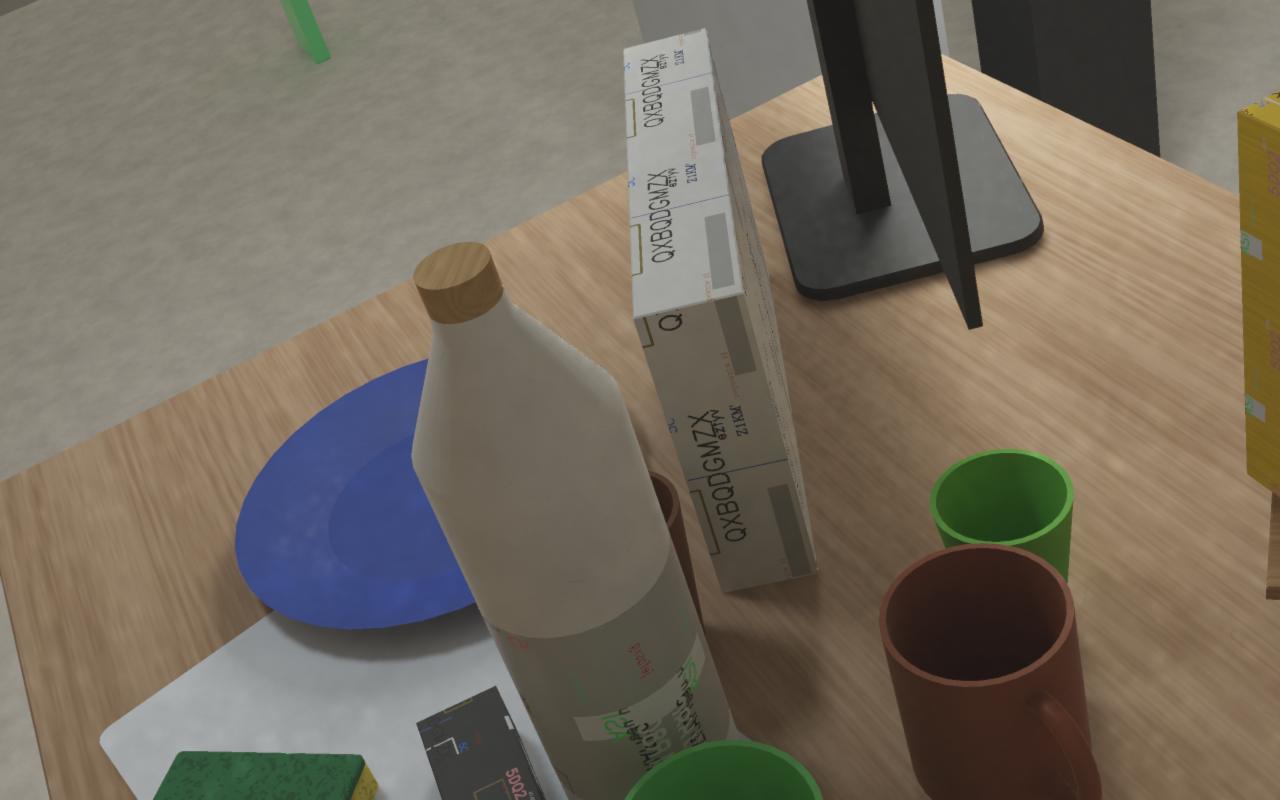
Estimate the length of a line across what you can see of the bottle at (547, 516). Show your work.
True span: about 8.5 cm
Opposite edges: (456, 559), (647, 470)
Span in the image = sqrt((647 - 456)^2 + (559 - 470)^2) = 211 px
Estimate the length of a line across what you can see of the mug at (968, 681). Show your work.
True span: about 7.9 cm
Opposite edges: (895, 693), (1081, 664)
Span in the image = sqrt((1081 - 895)^2 + (693 - 664)^2) = 188 px
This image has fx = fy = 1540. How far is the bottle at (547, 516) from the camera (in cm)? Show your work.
Distance = focal length * true span / span in the image = 1540 * 8.5 / 211 = 62.0 cm
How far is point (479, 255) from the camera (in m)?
0.57
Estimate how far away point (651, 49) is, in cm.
95.2
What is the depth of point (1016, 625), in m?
0.71
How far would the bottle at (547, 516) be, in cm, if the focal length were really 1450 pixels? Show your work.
Distance = focal length * true span / span in the image = 1450 * 8.5 / 211 = 58.4 cm
